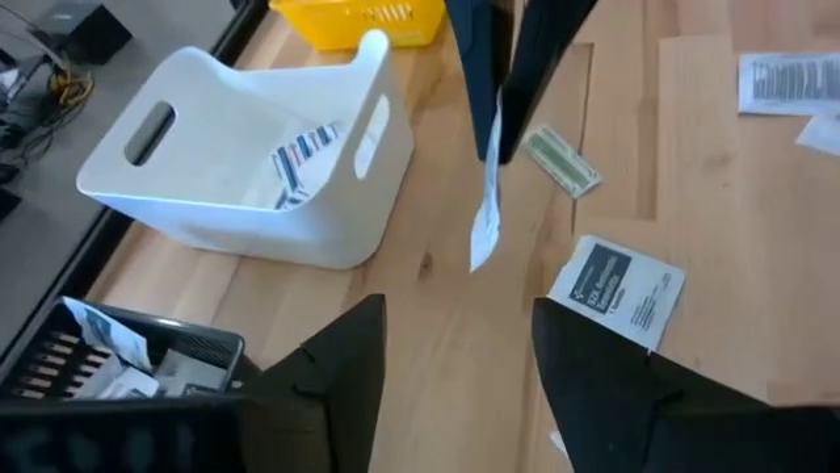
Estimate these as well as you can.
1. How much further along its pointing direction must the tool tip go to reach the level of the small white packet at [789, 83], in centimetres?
around 17.5 centimetres
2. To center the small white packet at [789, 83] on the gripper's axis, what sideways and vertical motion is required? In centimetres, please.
21.0 centimetres to the right / 5.8 centimetres up
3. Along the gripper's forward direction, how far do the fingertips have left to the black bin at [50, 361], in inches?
around 4.7 inches
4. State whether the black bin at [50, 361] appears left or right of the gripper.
left
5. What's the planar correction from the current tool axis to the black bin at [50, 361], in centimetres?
23.9 centimetres to the left / 10.3 centimetres down
